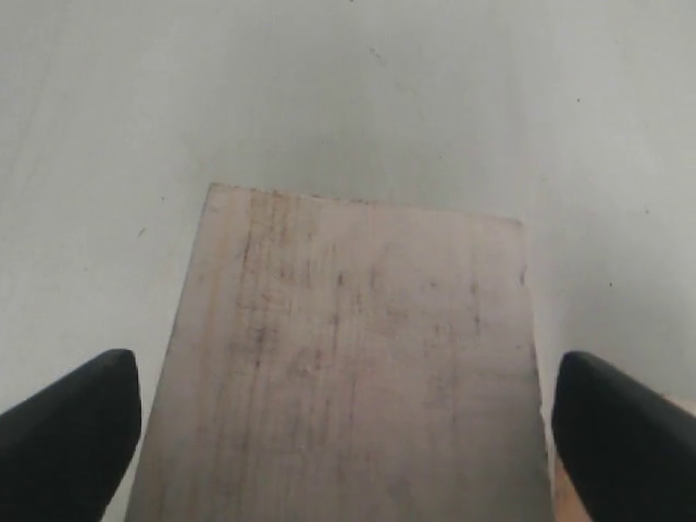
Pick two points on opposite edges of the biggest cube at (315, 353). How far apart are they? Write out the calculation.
Actual size ≈ 7.9 cm
Edge pixels: (166, 353), (534, 353)
Size in the image = 534 - 166 = 368 px
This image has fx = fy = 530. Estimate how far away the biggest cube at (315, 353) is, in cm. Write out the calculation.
Depth = focal length · actual size / size in the image = 530 · 7.9 / 368 = 11.4 cm
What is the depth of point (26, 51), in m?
0.26
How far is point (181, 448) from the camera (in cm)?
10.3
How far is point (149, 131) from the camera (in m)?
0.24
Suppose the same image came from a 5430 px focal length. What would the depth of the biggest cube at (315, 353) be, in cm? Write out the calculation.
Depth = focal length · actual size / size in the image = 5430 · 7.9 / 368 = 116.6 cm
